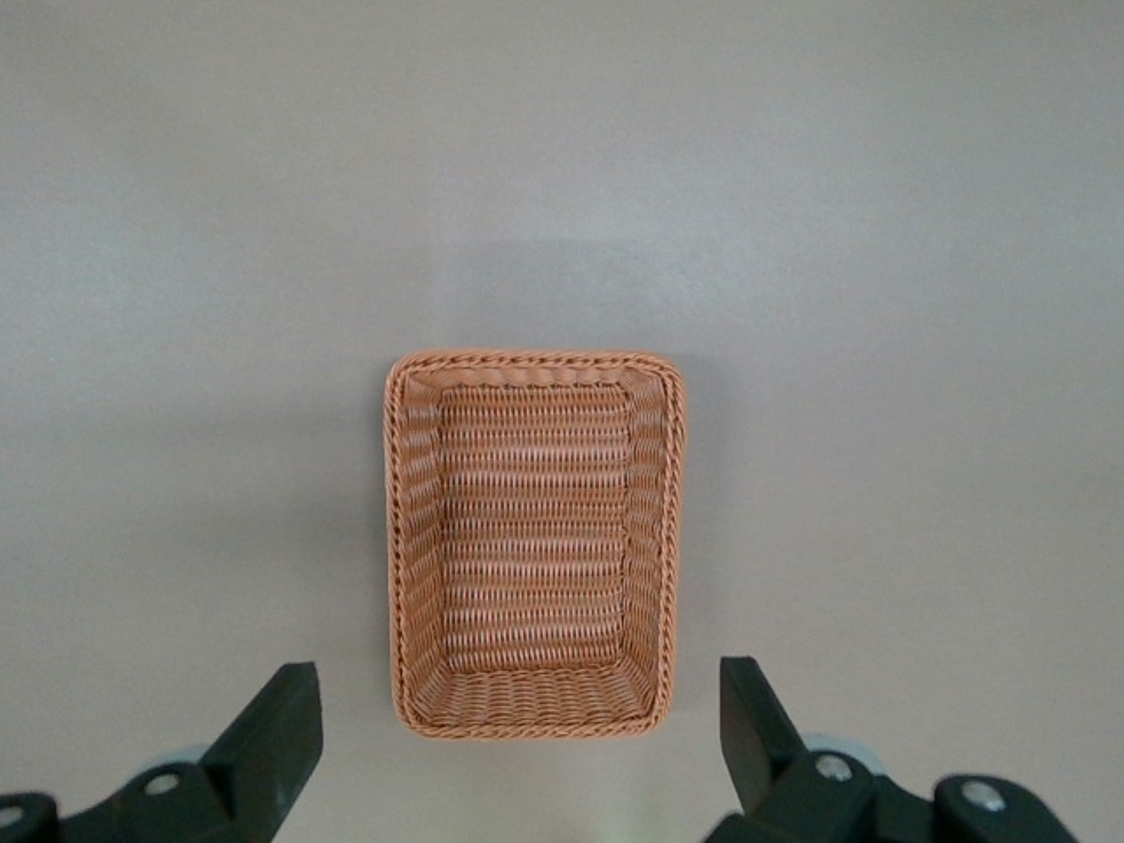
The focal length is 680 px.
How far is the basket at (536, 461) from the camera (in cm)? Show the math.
Actual size ≈ 33.4 cm
Opposite edges: (534, 352), (534, 736)
Apparent size = 736 − 352 = 384 px
Distance = focal length × actual size / apparent size = 680 × 33.4 / 384 = 59.1 cm
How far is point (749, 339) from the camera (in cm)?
60.3
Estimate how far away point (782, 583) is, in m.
0.638
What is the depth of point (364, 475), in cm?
60.9
